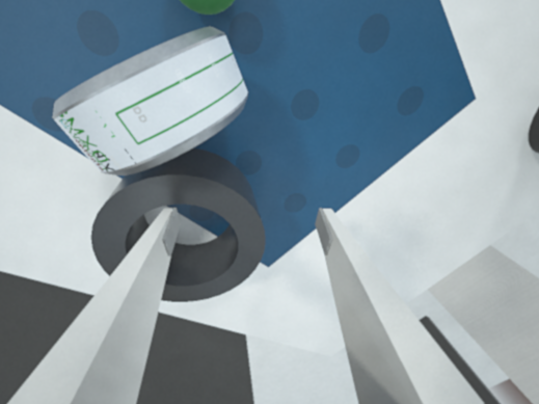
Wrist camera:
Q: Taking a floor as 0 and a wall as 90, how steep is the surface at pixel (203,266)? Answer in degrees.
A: around 90°
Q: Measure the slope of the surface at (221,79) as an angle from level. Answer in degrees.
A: around 51°
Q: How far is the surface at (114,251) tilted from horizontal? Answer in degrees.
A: around 0°
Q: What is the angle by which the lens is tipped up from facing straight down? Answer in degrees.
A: around 34°
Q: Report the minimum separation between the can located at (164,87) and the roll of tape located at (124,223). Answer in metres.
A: around 0.012m
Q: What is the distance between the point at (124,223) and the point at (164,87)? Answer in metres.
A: around 0.098m
